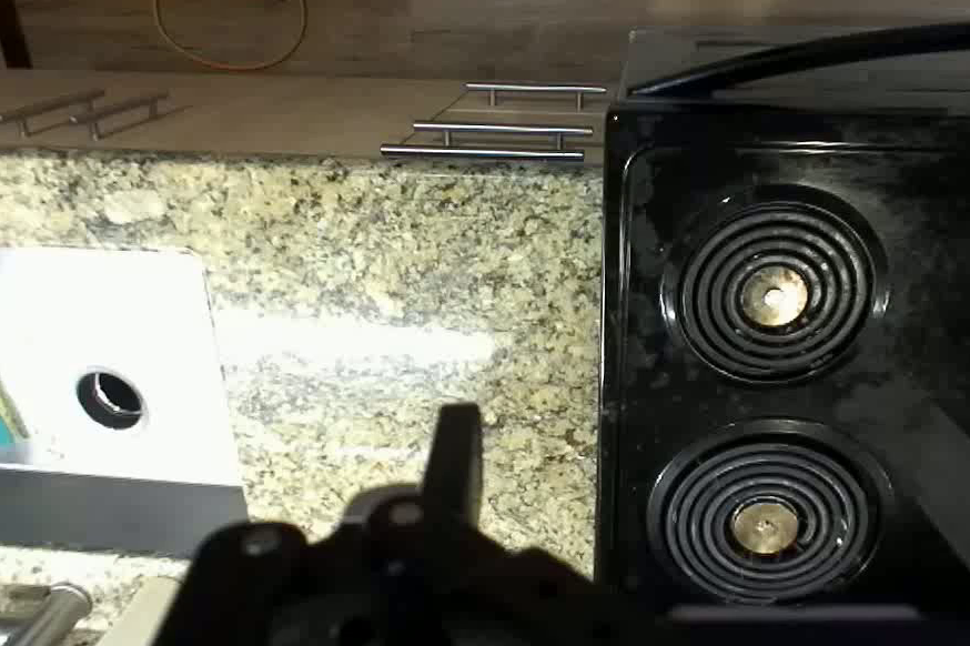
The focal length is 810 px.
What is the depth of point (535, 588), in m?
0.091
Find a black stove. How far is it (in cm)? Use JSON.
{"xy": [910, 246], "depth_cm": 67.3}
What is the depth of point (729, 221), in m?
0.671
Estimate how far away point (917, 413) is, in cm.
74.0
